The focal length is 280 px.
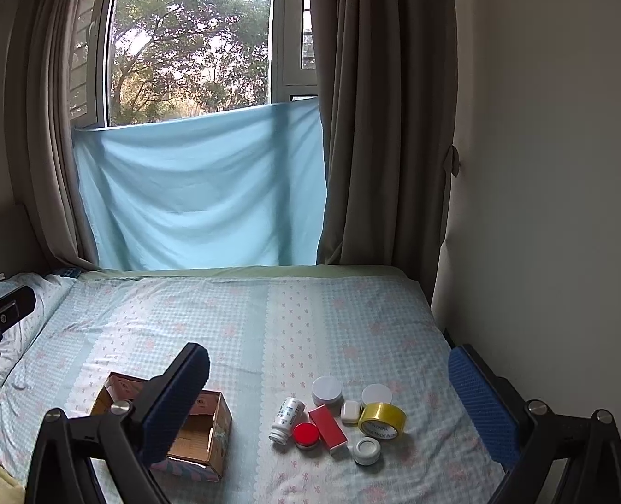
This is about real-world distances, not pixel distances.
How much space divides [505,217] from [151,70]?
59.57 inches

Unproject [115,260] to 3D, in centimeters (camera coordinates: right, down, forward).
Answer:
(-111.8, 3.3, 134.2)

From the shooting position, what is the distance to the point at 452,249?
38.88 inches

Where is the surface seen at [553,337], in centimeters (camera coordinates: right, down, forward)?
(57.7, 19.8, 46.3)

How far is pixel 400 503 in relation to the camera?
349 millimetres

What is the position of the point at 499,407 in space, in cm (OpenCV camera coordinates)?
(5.9, 4.9, 6.4)

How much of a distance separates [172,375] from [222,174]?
1.183m

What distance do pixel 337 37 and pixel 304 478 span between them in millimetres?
1233

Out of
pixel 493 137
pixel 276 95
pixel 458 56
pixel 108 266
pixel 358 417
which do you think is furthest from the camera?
pixel 108 266

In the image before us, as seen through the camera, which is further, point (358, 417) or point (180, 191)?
point (180, 191)

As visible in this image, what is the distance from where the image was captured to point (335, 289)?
38.39 inches

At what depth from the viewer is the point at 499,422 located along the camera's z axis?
6.2cm

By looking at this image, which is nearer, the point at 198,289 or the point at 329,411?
the point at 329,411

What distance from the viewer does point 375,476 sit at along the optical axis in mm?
416

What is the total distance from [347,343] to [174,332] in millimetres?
539

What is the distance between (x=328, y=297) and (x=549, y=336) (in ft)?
2.284

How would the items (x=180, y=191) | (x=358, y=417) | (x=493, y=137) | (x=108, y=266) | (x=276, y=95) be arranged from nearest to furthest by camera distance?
(x=358, y=417) → (x=493, y=137) → (x=276, y=95) → (x=180, y=191) → (x=108, y=266)

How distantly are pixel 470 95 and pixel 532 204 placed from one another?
46.7 centimetres

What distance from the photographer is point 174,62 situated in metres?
0.944

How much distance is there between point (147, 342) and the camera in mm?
753

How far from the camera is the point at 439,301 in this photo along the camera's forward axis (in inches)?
43.07

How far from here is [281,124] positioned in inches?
42.34

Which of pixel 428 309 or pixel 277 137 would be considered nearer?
pixel 428 309
